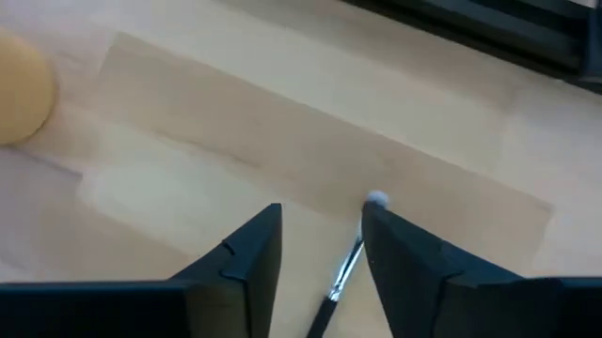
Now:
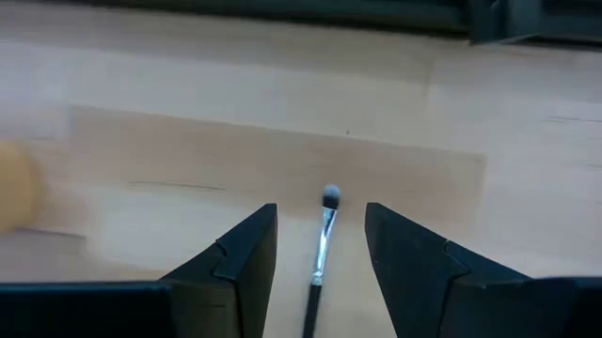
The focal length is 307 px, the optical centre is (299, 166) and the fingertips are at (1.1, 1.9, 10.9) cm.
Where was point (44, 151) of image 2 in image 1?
[71, 73]
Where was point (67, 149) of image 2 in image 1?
[98, 78]
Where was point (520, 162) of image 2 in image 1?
[591, 223]
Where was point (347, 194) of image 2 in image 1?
[394, 205]
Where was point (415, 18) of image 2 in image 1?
[519, 39]
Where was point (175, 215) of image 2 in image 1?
[191, 179]
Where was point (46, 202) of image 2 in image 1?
[50, 126]
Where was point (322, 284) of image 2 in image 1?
[338, 301]
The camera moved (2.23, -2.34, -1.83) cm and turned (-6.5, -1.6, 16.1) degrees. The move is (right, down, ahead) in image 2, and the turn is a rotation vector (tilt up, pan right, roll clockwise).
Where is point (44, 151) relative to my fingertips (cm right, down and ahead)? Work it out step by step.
Same point in image 1: (71, 73)
Lens distortion: small
Corrected for the turn = (71, 73) rotated by (6.5, 1.6, -16.1) degrees = (56, 104)
Disparity in y = 104 − 151 = -47 px
Pixels from centre = 104 − 166 = -62 px
Depth = (focal length × move down − pixels from centre × move ahead) / disparity = (307 × (-2.34) − (-62) × (-1.83)) / (-47) = (-718.38 − 113.46) / (-47) = -831.84 / (-47) = 17.7 cm
Right of the camera ≈ -14.9 cm
Down from the camera ≈ -0.8 cm
Offset = (right, down, depth) − fingertips = (-14.9, -0.8, 17.7) − (1.1, 1.9, 10.9) = (-16.0, -2.7, 6.8) cm
Between the fingers? no
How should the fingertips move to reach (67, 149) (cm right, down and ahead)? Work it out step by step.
Same point in image 1: (98, 78)
Lens distortion: small
Corrected for the turn = (98, 78) rotated by (6.5, 1.6, -16.1) degrees = (83, 101)
Disparity in y = 101 − 149 = -48 px
Pixels from centre = 101 − 166 = -65 px
Depth = (focal length × move down − pixels from centre × move ahead) / disparity = (307 × (-2.34) − (-65) × (-1.83)) / (-48) = (-718.38 − 118.95) / (-48) = -837.33 / (-48) = 17.4 cm
Right of the camera ≈ -13.3 cm
Down from the camera ≈ -0.9 cm
Offset = (right, down, depth) − fingertips = (-13.3, -0.9, 17.4) − (1.1, 1.9, 10.9) = (-14.4, -2.8, 6.5) cm
Between the fingers? no
